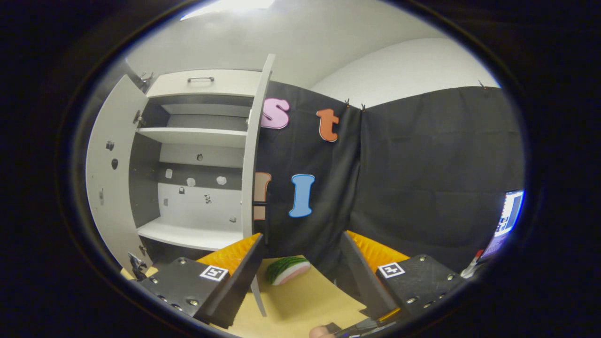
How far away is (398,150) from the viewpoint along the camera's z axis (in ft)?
2.301

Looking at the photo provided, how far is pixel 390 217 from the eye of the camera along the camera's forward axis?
26.25 inches

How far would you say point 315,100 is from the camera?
817 millimetres

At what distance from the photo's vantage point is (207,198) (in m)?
0.544

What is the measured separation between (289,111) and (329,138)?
28.9 centimetres

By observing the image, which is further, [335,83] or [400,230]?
[335,83]

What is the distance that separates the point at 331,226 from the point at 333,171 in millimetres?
374

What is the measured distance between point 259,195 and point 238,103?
0.464 metres

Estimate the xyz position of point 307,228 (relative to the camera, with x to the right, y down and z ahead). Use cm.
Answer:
(3.6, 35.6, 77.9)

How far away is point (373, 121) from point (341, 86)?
924 mm

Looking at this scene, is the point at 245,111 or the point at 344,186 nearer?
the point at 245,111

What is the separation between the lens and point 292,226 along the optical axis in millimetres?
748

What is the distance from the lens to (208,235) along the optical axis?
1.641 feet

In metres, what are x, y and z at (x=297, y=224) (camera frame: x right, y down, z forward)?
(-0.018, 0.315, 0.762)

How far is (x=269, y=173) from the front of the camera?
70.2cm

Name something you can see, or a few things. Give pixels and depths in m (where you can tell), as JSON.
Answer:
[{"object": "table", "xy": [300, 305]}, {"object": "cabinet", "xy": [197, 136], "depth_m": 0.376}, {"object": "toy watermelon slice", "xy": [287, 269], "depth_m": 0.624}, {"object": "lit screen", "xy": [509, 218]}]

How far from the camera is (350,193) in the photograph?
869mm

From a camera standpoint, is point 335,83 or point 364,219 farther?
point 335,83
